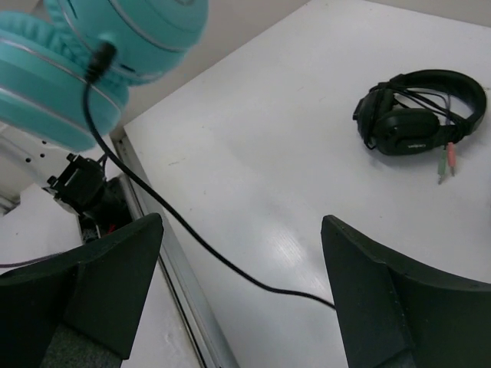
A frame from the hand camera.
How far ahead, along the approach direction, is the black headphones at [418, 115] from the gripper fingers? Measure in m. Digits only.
0.253

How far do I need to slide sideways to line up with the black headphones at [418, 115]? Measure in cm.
23.1 right

